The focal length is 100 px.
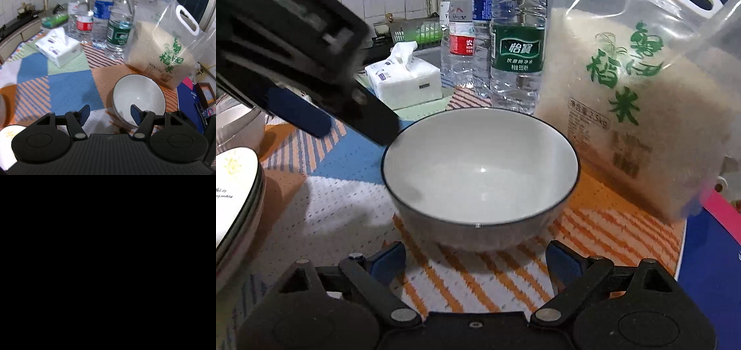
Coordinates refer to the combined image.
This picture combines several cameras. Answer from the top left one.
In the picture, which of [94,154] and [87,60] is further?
[87,60]

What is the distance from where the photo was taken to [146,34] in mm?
206

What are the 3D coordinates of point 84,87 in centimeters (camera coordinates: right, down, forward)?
(-6.3, 1.0, 25.0)

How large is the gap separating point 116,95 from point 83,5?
0.279 metres

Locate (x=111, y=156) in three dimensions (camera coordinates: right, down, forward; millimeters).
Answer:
(1, 39, 43)

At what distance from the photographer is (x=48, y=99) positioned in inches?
8.35

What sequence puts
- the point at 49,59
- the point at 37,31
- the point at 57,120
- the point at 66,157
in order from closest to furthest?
the point at 66,157 → the point at 57,120 → the point at 49,59 → the point at 37,31

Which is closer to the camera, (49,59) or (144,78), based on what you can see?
(144,78)

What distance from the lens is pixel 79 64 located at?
0.941 ft

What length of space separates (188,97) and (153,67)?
20.5cm

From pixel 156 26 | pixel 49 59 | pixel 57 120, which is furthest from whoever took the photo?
pixel 49 59

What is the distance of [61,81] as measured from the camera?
0.248 m

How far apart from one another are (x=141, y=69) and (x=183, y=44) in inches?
5.73

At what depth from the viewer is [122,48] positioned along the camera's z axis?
286 millimetres

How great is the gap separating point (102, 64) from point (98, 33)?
0.100m

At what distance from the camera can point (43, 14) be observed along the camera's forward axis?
0.894 ft

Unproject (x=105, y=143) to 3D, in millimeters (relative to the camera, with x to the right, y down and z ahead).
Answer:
(-2, 37, 53)

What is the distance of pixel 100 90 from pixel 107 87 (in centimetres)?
1.9

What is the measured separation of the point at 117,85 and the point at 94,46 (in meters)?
0.211

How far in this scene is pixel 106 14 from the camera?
0.740 ft

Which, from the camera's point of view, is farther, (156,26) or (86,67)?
(86,67)

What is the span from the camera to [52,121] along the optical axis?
0.072 meters

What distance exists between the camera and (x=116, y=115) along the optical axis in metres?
0.220
